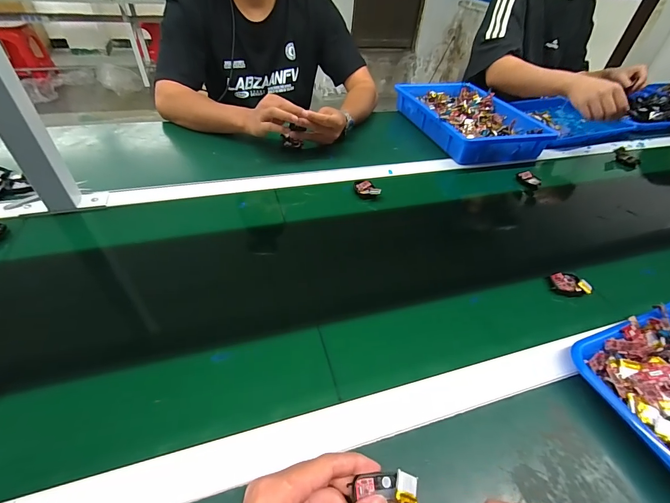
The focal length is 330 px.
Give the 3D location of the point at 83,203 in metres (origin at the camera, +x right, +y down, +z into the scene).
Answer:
(-0.401, -0.076, 0.522)

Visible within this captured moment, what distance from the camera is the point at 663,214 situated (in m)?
1.193

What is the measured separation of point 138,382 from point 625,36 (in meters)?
2.343

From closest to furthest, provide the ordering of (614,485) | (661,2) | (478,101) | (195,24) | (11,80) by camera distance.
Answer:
(614,485), (11,80), (195,24), (478,101), (661,2)

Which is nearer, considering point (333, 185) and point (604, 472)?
point (604, 472)

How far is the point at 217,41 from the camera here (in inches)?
31.08

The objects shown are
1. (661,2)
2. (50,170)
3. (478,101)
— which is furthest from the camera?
(661,2)

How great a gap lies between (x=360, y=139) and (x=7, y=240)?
25.54 inches

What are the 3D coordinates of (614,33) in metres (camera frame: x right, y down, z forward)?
(1.370, -1.067, 1.600)

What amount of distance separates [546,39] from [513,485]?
119.8 cm

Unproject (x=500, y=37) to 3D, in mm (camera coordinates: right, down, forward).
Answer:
(457, -591, 905)

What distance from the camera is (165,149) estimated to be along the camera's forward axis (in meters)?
0.687

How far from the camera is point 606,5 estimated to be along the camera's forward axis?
5.210 ft

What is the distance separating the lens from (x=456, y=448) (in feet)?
1.028

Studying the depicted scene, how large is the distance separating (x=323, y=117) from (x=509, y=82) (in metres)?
0.594

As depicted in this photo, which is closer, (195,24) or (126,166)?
(126,166)

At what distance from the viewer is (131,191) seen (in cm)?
57.0

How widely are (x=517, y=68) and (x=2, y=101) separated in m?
1.042

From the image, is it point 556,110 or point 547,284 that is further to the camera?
point 556,110

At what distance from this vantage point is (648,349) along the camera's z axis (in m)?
0.363

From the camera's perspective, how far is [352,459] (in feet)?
0.837

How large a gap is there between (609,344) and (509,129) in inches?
22.78

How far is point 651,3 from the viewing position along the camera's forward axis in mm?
1458
